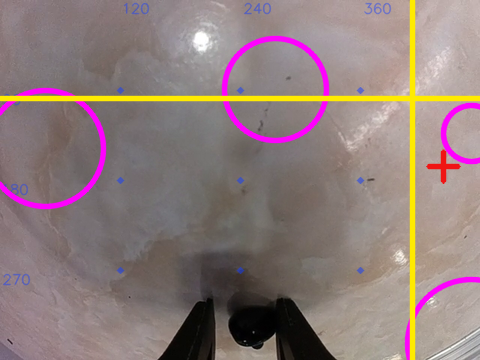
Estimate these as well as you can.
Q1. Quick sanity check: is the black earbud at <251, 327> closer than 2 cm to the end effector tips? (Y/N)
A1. Y

